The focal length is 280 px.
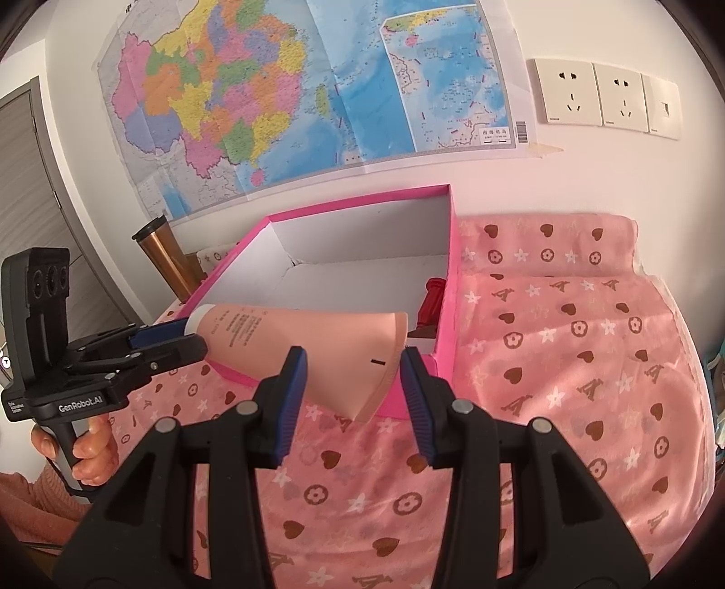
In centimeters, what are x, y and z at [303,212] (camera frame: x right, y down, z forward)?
(-7.3, -10.8, 40.8)

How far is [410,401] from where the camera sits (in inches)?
3.69

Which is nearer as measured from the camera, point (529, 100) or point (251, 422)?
point (251, 422)

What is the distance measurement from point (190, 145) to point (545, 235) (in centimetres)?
64.3

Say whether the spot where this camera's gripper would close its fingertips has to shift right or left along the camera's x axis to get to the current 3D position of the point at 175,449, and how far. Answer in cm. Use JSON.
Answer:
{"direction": "left", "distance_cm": 4.9}

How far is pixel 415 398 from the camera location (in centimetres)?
8.9

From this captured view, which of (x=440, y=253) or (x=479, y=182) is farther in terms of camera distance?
(x=440, y=253)

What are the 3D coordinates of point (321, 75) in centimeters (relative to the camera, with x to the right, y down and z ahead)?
(-4.1, -28.1, 29.8)

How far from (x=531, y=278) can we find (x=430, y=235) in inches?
5.89

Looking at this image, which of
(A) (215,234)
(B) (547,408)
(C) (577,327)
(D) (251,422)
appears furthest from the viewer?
(A) (215,234)

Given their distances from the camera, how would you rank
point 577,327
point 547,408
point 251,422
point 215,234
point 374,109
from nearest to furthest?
point 251,422, point 547,408, point 577,327, point 374,109, point 215,234

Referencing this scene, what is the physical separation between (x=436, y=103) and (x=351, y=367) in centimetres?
31.9

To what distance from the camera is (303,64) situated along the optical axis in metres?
0.293

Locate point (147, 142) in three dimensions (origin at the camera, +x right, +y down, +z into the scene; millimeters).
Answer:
(-504, -349, 484)

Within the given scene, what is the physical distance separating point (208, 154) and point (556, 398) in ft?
2.093

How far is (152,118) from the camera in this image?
1.415 ft

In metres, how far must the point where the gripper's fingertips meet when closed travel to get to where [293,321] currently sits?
0.041

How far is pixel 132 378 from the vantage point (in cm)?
11.5

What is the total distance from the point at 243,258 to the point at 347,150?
0.715 ft

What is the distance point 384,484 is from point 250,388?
0.652ft

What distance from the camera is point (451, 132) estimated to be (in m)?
0.296

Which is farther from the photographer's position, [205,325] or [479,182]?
[479,182]

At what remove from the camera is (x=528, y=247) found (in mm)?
318

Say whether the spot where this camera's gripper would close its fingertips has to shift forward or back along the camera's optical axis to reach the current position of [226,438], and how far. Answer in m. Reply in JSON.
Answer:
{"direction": "back", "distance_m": 0.067}

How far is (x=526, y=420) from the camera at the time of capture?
175mm

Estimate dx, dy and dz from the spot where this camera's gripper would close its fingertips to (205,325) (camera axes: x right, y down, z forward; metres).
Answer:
(-0.104, -0.008, 0.048)

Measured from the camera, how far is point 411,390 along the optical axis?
0.310ft
